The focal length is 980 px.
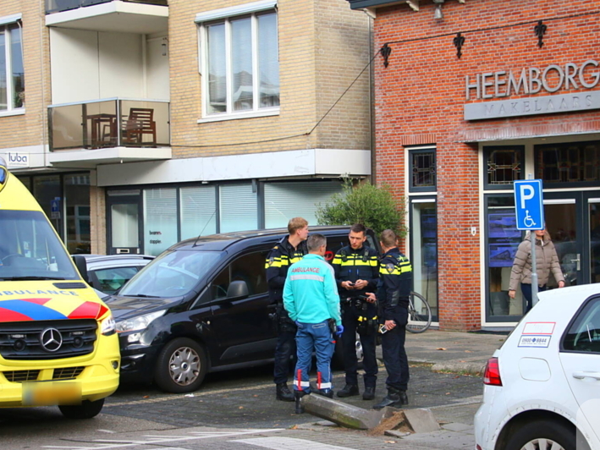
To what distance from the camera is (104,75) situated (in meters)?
24.2

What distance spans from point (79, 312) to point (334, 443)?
2.72 m

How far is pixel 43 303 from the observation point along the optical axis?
30.3 feet

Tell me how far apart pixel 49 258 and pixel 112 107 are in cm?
1222

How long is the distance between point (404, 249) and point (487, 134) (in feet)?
9.23

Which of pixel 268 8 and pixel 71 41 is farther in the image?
pixel 71 41

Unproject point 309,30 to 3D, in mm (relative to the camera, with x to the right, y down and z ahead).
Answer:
(183, -3761, 18961)

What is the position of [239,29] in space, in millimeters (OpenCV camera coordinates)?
(-1263, -4074, 20509)

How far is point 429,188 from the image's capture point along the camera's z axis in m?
17.8

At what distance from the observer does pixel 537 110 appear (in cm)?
1589

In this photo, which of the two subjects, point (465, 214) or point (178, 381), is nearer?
point (178, 381)

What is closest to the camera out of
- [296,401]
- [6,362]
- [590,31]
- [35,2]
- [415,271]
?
[6,362]

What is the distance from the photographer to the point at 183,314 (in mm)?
11664

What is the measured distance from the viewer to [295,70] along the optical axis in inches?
757

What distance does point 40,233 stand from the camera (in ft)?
34.0

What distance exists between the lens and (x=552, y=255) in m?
14.8

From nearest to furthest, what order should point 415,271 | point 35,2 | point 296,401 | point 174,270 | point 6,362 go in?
point 6,362 < point 296,401 < point 174,270 < point 415,271 < point 35,2

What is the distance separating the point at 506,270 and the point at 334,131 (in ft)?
14.6

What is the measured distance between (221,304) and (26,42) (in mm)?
14556

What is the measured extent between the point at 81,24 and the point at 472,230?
1135 cm

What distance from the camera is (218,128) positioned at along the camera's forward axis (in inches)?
819

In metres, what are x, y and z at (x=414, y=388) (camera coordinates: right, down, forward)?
(1.39, 1.99, 11.78)
